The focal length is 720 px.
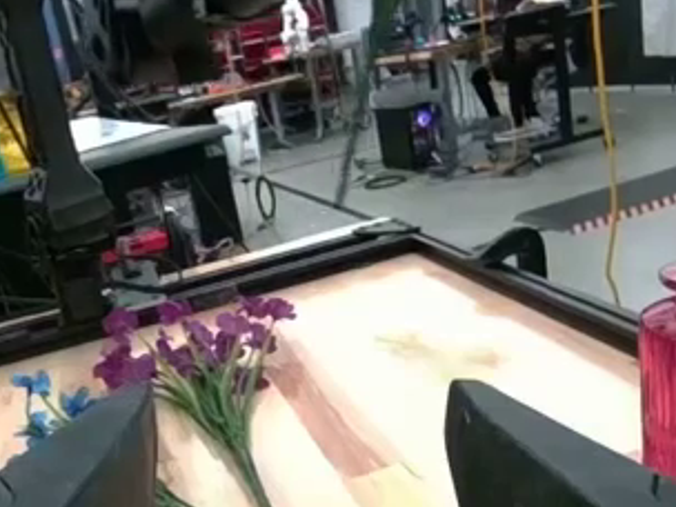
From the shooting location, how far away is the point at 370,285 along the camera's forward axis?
2.505 feet

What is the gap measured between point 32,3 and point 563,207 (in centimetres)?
388.3

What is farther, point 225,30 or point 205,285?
point 205,285

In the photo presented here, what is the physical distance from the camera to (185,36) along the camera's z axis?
437 mm

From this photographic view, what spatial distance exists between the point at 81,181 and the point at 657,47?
6.51m

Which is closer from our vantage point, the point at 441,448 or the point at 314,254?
the point at 441,448

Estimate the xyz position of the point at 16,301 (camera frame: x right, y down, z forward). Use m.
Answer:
(-0.458, 0.067, 0.974)

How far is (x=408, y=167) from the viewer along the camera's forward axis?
19.045 ft

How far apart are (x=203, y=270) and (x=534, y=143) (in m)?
5.18

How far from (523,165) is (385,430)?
16.870ft

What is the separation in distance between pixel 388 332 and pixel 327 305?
10.4cm

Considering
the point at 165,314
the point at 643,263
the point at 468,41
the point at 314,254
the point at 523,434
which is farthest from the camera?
the point at 468,41

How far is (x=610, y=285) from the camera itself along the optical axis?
316.6cm

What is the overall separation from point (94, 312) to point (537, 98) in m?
5.46

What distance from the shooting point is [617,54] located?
656.7 cm

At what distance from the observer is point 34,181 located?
0.68 meters

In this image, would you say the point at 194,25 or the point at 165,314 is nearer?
the point at 194,25

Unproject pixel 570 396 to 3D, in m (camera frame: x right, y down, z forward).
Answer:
(0.147, 0.093, 0.481)

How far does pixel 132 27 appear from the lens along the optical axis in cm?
45.6

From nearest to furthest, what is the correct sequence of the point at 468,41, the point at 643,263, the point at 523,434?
the point at 523,434
the point at 643,263
the point at 468,41

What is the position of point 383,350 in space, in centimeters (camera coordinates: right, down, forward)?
(3.5, 8.0, 60.0)

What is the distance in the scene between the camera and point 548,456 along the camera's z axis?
8.1cm

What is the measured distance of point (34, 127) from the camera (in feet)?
2.15
